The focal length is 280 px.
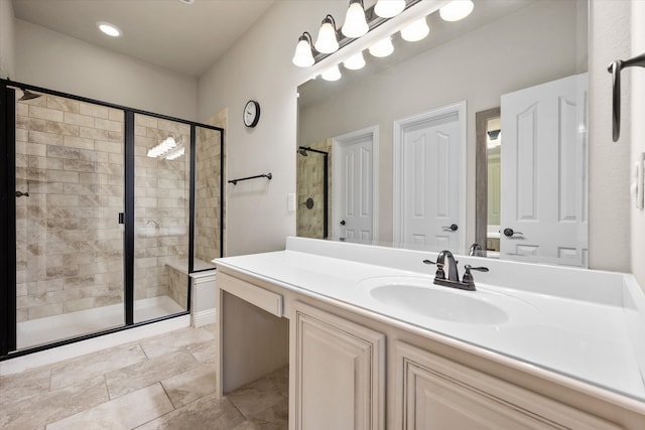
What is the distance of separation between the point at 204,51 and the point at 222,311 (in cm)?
259

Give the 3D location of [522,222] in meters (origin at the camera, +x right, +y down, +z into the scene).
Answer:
(0.73, 0.03, 1.02)

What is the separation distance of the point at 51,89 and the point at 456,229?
344 cm

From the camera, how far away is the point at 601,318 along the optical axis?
27.8 inches

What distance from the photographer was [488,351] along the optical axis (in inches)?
21.2

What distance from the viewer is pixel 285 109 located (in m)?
2.01

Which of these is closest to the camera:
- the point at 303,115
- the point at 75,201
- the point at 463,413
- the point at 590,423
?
the point at 590,423

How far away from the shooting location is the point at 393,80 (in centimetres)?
139

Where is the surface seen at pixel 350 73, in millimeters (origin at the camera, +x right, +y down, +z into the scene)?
(159, -817, 1600)

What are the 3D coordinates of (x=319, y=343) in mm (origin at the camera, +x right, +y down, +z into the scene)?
(-8, 430, 927)

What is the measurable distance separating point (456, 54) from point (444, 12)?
0.21 metres

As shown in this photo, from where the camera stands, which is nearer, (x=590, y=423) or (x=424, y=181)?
(x=590, y=423)

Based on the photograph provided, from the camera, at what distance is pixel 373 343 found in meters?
0.76

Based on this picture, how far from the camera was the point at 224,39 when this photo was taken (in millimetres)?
2590

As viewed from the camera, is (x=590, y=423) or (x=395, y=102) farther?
(x=395, y=102)

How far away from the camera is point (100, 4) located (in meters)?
2.15

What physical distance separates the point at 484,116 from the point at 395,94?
17.7 inches

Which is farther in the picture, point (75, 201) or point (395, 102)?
point (75, 201)

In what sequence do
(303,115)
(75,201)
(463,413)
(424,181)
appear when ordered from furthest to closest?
(75,201) > (303,115) > (424,181) > (463,413)

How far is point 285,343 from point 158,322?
4.16 ft

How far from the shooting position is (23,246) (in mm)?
2229

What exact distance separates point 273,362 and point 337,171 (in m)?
1.28

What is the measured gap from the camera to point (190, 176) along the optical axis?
2684mm
